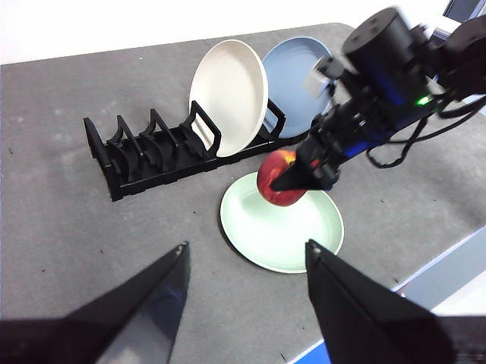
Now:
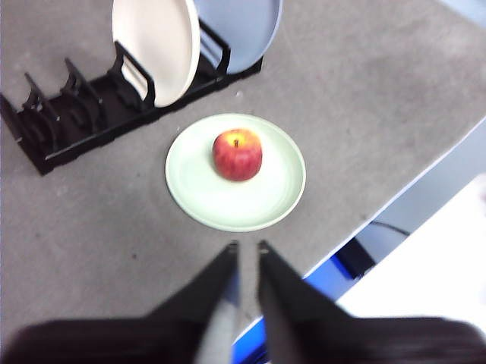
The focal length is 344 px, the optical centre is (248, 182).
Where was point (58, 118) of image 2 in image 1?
[141, 153]
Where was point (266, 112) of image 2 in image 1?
hidden
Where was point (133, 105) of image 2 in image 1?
[197, 154]
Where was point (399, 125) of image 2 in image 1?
[430, 202]
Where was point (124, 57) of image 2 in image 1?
[197, 114]
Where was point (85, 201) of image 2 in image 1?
[146, 228]
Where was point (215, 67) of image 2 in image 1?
[269, 132]
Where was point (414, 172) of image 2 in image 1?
[443, 246]
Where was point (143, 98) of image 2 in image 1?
[207, 148]
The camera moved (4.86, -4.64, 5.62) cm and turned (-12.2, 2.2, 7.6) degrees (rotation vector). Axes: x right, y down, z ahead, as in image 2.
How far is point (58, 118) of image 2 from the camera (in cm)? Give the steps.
In image 1: (141, 153)
Lens distortion: small
Corrected for the turn = (141, 153) rotated by (12.2, -2.2, -7.6) degrees = (114, 92)
Parallax in x = 114 - 58 = 56 px
Pixels from centre = 114 - 248 = -134 px
Depth = (focal length · move right - pixels from centre · move ahead) / parallax = (344 · 4.86 - (-134) · 5.62) / 56 = (1671.84 - (-753.08)) / 56 = 2424.92 / 56 = 43.3 cm
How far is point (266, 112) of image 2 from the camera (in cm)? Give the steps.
In image 1: hidden, so can't triangulate
Depth ≈ 58.4 cm
